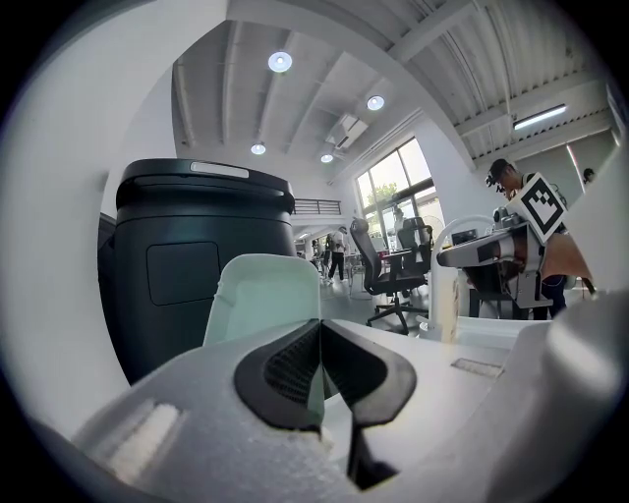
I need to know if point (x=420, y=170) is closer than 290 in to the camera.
Yes
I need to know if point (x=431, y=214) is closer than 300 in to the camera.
Yes
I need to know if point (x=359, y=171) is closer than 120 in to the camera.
No
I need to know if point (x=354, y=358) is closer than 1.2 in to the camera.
No
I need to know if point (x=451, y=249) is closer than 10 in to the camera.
Yes
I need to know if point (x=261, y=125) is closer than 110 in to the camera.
No
